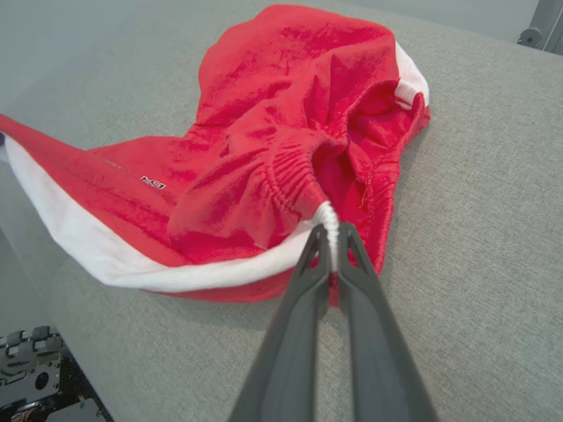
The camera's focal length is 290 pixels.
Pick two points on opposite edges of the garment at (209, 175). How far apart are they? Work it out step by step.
True size ≈ 26.7 cm
Edge pixels: (48, 229), (427, 104)
Size in the image = sqrt((427 - 48)^2 + (229 - 104)^2) = 399 px
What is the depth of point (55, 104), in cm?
37.1
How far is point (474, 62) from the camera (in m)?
0.274
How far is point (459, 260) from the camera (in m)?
0.184
